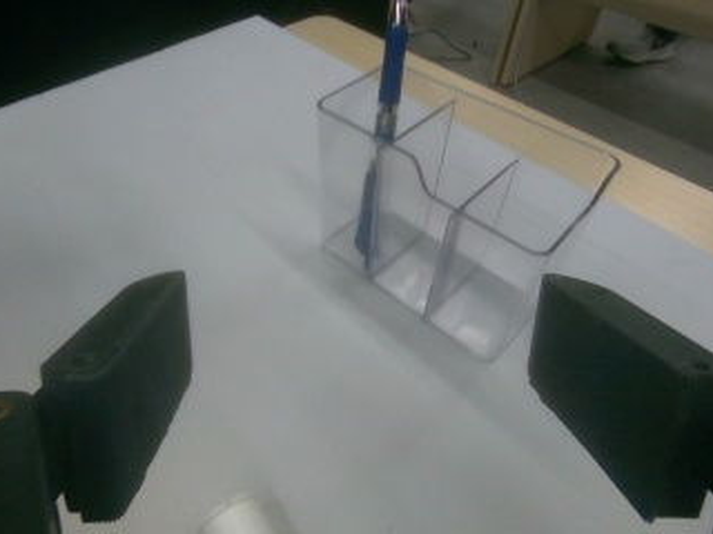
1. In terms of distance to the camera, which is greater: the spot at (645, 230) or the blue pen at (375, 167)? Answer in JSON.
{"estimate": "spot at (645, 230)"}
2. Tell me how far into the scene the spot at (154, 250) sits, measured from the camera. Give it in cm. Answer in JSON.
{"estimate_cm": 30.1}
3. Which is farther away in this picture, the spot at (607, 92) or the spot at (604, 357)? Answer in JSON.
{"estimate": "spot at (607, 92)"}
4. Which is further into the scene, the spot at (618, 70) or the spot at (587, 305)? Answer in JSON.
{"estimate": "spot at (618, 70)"}
